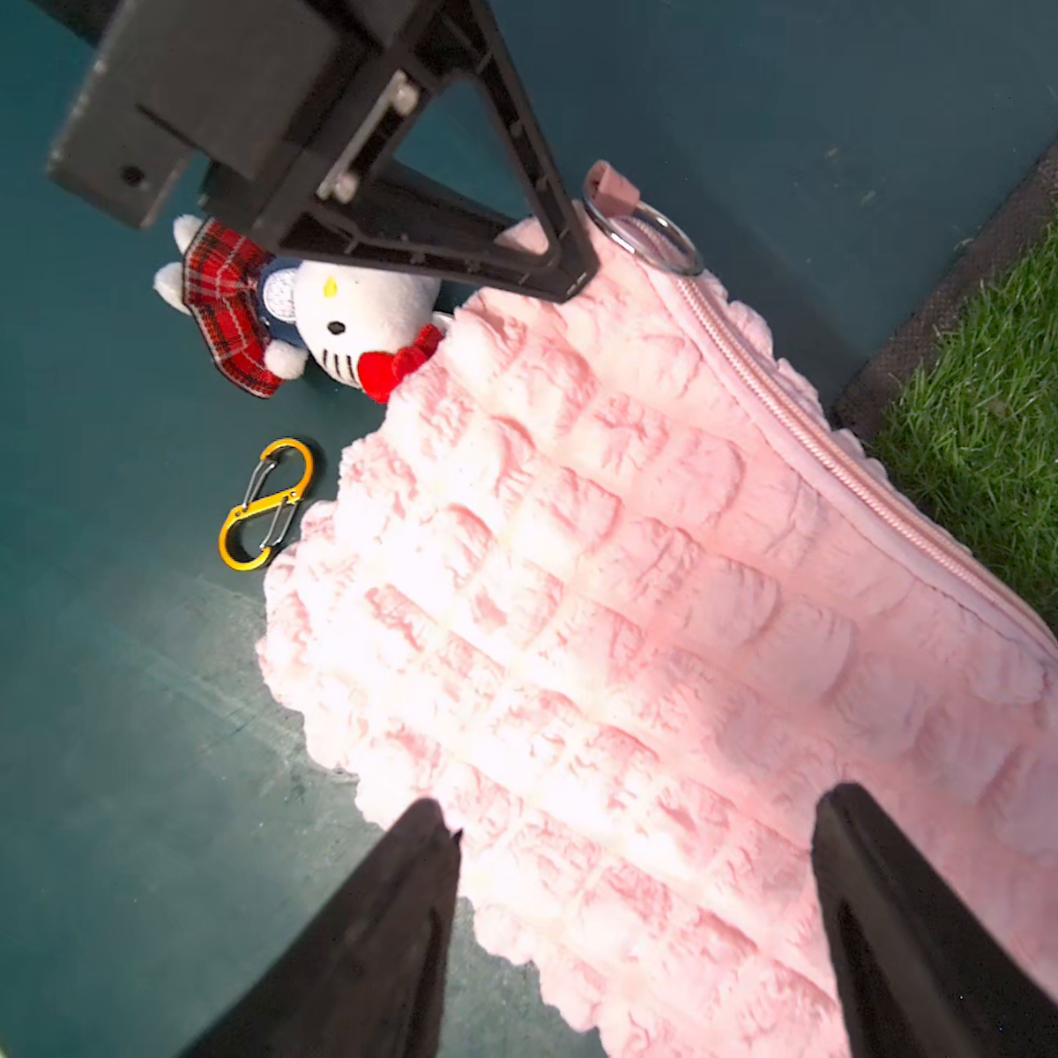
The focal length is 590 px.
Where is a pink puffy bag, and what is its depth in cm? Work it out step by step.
Location: (689, 594)
Endpoints: (541, 996), (974, 557)
Apparent size = √((974 − 541)² + (996 − 557)²) = 617 px
Physical size ≈ 16.4 cm
Depth = focal length × physical size / apparent size = 590 × 16.4 / 617 = 15.7 cm
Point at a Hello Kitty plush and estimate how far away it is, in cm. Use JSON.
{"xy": [339, 310], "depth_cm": 20.4}
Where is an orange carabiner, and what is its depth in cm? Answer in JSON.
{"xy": [265, 504], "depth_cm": 23.5}
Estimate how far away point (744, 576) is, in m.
0.161
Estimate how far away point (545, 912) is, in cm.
15.8
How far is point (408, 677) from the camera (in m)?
0.165
